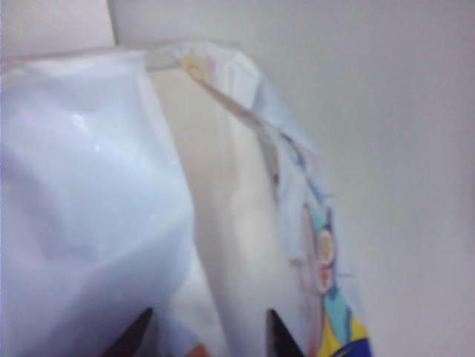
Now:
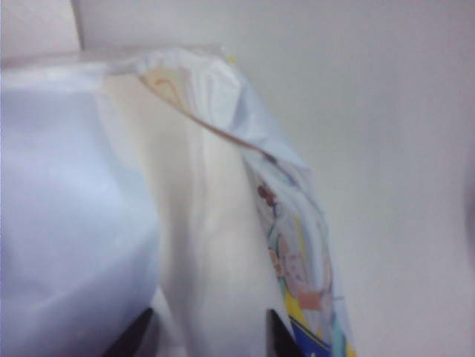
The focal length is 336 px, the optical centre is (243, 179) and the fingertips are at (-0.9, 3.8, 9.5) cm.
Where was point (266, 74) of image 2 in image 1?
[283, 73]
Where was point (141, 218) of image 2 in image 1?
[175, 198]
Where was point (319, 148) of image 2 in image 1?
[333, 144]
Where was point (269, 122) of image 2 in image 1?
[285, 113]
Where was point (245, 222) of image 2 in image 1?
[265, 209]
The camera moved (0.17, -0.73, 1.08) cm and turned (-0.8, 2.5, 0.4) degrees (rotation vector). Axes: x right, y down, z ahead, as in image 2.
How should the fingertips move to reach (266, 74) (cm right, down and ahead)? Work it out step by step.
In image 1: (283, 73)
Lens distortion: small
Corrected for the turn = (283, 73) rotated by (0.8, -2.5, -0.4) degrees = (268, 68)
Disparity in y = 68 − 74 = -6 px, too small to triangulate
Depth by eye ≈ 16.5 cm
Right of the camera = (x − centre x) × depth / focal length = (266 − 243) × 16.5 / 336 = 1.1 cm
Down from the camera = (y − centre y) × depth / focal length = (74 − 179) × 16.5 / 336 = -5.2 cm
From the fingertips = (right, down, depth) − fingertips = (1.1, -5.2, 16.5) − (-0.9, 3.8, 9.5) = (2.0, -9.0, 7.0) cm
Between the fingers? no
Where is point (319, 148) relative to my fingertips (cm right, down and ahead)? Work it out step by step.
In image 1: (333, 144)
Lens distortion: small
Corrected for the turn = (333, 144) rotated by (0.8, -2.5, -0.4) degrees = (317, 139)
Disparity in y = 139 − 148 = -9 px, too small to triangulate
Depth by eye ≈ 17.5 cm
Right of the camera = (x − centre x) × depth / focal length = (319 − 243) × 17.5 / 336 = 4.0 cm
Down from the camera = (y − centre y) × depth / focal length = (148 − 179) × 17.5 / 336 = -1.6 cm
From the fingertips = (right, down, depth) − fingertips = (4.0, -1.6, 17.5) − (-0.9, 3.8, 9.5) = (4.9, -5.4, 8.0) cm
Between the fingers? no
